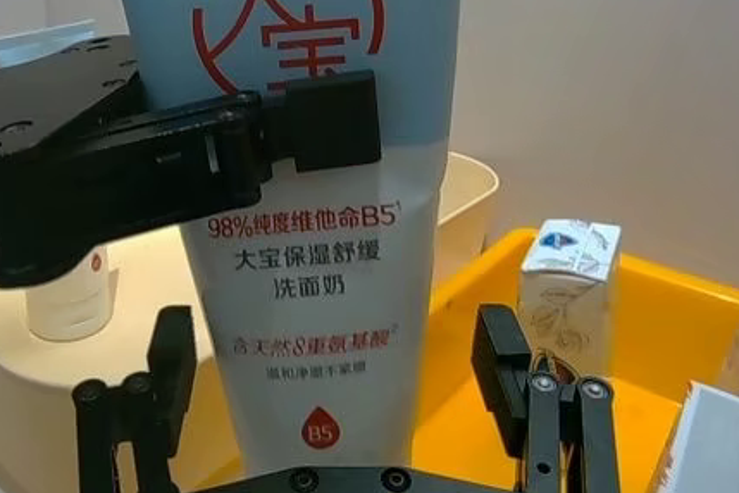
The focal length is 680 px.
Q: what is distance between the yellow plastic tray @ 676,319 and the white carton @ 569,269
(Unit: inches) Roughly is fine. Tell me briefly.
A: About 4 inches.
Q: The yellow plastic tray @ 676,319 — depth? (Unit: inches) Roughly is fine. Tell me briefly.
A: 14 inches or so.
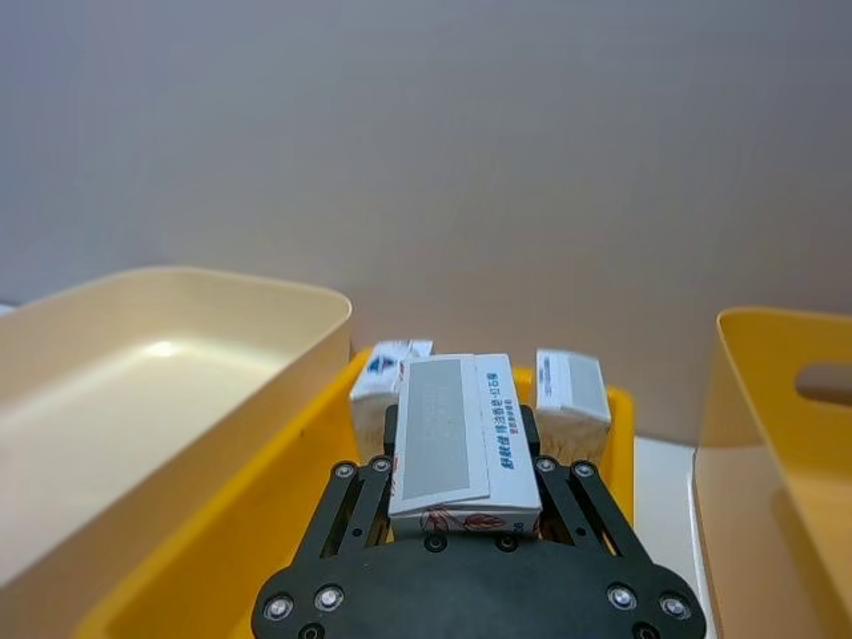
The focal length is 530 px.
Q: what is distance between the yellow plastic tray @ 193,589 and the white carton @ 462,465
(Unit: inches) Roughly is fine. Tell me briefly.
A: About 6 inches.
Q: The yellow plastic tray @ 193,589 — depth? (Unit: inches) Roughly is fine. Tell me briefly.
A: 8 inches or so.
